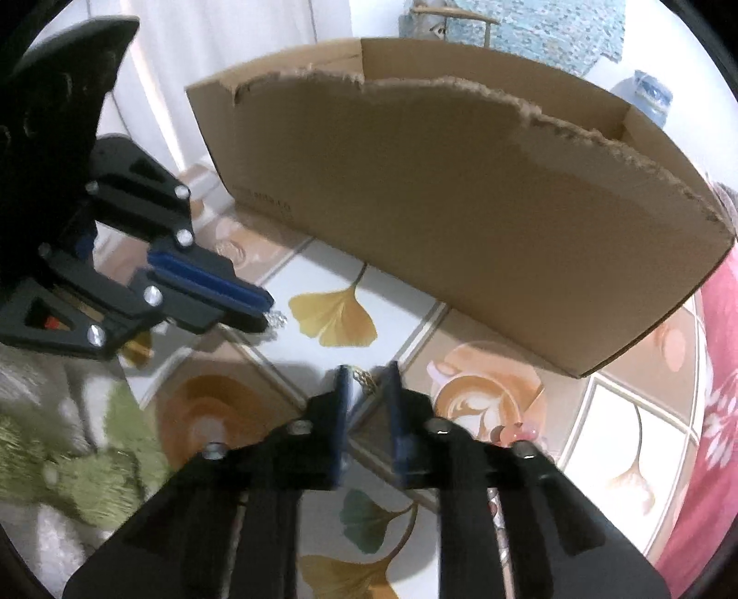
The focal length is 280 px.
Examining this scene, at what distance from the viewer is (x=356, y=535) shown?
89 millimetres

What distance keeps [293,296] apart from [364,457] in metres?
0.094

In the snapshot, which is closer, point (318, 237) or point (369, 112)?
point (369, 112)

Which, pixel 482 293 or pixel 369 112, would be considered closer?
pixel 369 112

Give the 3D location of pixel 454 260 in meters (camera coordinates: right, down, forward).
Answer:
(0.037, -0.019, 0.115)

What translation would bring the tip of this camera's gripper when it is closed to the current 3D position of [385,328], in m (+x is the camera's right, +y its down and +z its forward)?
(0.009, -0.025, 0.013)

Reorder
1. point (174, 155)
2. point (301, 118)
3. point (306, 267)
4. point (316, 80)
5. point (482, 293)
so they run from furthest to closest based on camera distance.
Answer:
point (174, 155)
point (306, 267)
point (482, 293)
point (301, 118)
point (316, 80)

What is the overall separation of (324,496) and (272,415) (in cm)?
4.5

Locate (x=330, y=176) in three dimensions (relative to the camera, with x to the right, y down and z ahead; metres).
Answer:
(-0.017, -0.059, 0.120)

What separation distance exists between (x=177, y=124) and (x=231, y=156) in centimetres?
111.1

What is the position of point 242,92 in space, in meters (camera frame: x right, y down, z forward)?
(-0.061, -0.105, 0.101)

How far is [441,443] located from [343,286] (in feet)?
0.354

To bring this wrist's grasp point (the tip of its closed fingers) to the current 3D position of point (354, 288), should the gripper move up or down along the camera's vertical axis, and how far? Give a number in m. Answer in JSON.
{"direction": "up", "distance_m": 0.045}

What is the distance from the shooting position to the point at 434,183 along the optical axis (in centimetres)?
9.1

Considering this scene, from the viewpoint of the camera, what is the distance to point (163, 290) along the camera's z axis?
0.080 meters

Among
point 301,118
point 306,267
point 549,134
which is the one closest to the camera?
point 549,134

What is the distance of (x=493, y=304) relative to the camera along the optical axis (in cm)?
12.0

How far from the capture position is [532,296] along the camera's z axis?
99mm

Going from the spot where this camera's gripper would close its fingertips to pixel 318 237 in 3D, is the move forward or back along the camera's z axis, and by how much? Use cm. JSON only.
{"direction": "forward", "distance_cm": 4.6}

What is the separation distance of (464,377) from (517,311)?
39 mm

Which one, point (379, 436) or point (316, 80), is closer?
point (316, 80)

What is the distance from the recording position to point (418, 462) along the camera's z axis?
60 mm

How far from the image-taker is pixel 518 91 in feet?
0.579

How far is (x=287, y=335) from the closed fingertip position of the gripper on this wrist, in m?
0.049

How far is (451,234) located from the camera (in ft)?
0.344

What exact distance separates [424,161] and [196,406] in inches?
6.03

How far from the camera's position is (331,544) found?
0.087m
